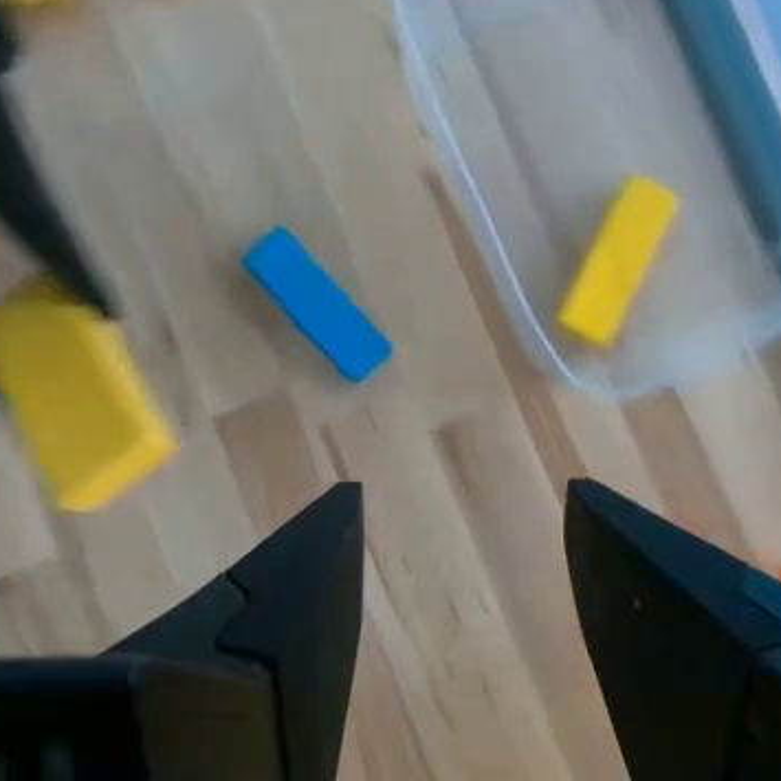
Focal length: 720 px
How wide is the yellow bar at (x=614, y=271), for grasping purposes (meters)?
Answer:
Roughly 0.027 m
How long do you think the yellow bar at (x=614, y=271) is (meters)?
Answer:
Roughly 0.077 m
